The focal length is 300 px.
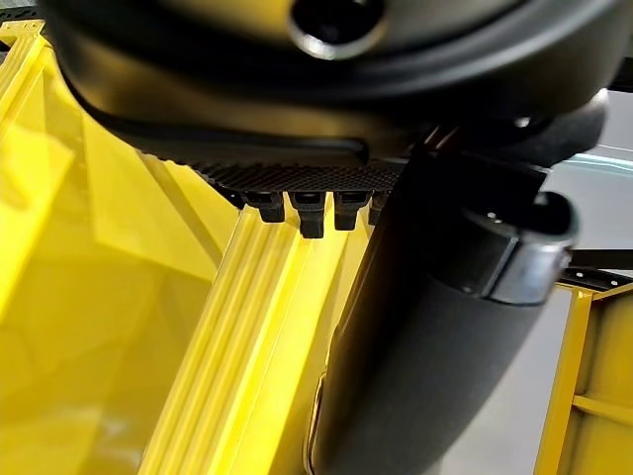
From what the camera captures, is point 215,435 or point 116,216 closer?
point 215,435

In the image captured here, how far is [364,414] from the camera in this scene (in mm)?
74

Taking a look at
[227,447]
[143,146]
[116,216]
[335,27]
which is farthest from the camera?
[116,216]

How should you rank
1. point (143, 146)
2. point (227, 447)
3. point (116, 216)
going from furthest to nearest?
point (116, 216) → point (227, 447) → point (143, 146)

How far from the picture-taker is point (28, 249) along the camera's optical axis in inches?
14.79

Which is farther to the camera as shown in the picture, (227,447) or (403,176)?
(227,447)

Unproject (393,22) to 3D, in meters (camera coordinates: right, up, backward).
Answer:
(0.008, 0.031, -0.041)

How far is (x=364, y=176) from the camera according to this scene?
0.259 ft

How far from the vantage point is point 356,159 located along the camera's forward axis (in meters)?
0.061

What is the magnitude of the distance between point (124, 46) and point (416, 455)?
10.4cm

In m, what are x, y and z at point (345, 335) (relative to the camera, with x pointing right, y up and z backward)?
(0.004, -0.023, -0.078)

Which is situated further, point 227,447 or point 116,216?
point 116,216

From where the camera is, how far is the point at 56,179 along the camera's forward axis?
15.38 inches

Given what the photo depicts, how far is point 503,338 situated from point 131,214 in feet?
1.795

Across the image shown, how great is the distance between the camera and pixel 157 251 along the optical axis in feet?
1.703

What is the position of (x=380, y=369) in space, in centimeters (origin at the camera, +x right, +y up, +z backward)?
(1.1, -2.8, -6.8)

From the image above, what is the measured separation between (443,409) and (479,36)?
0.235ft

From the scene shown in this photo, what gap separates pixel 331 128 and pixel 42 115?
19.60 inches

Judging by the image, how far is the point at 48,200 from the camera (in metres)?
0.388

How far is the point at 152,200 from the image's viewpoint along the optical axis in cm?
50.0

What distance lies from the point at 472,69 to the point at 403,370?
0.058m

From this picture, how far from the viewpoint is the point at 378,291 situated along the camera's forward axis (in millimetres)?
66

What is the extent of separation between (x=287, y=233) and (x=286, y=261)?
21 mm
